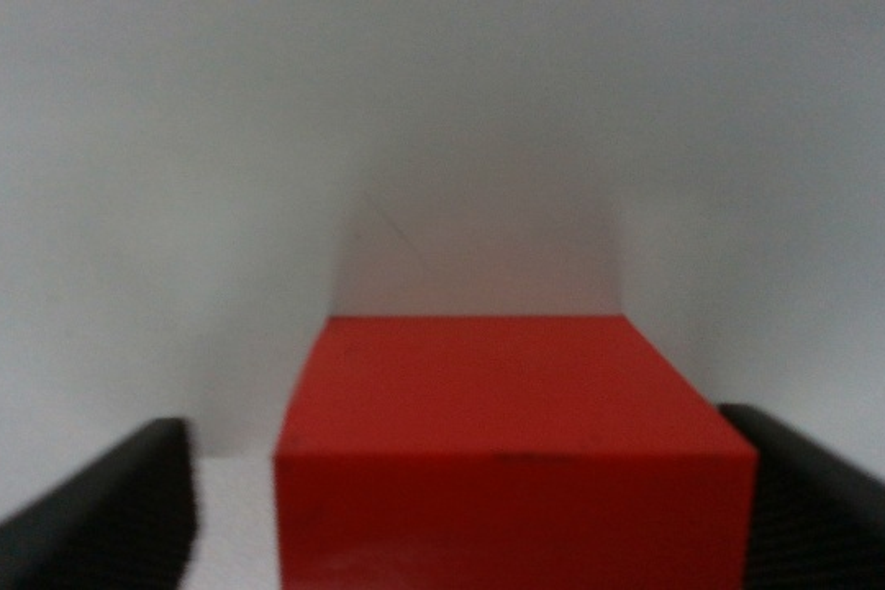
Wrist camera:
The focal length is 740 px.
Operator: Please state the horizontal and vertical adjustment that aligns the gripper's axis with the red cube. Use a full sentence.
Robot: Getting the TCP in line with the red cube takes 0.4 centimeters to the right and 2.8 centimeters up.
